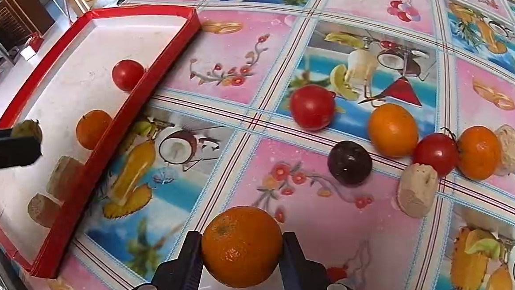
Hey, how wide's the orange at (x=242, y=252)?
1.3 in.
